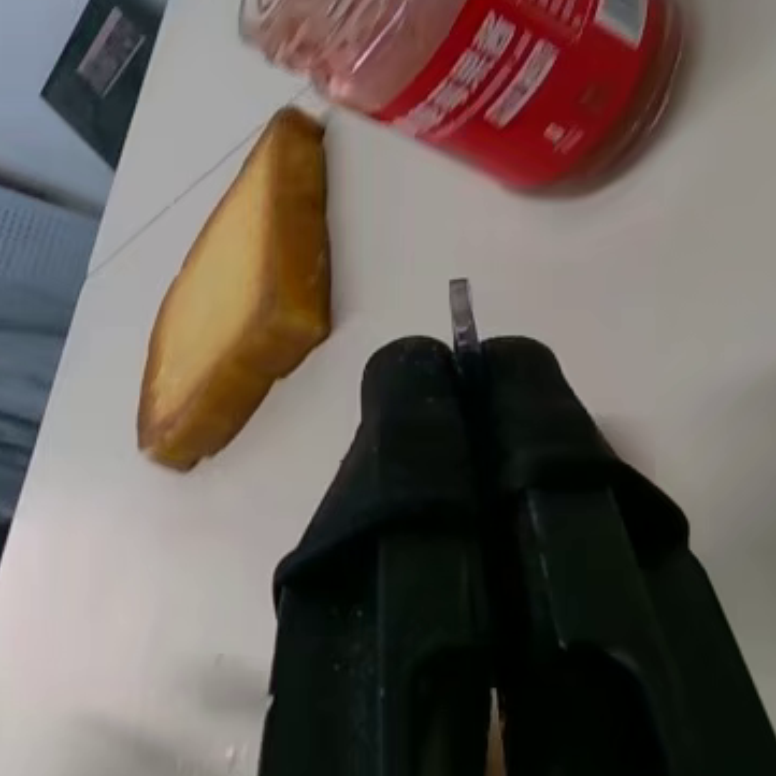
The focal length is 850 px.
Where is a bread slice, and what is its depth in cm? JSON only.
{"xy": [243, 314], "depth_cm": 29.3}
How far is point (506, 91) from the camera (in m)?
0.164
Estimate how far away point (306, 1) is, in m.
0.153
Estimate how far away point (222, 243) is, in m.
0.346
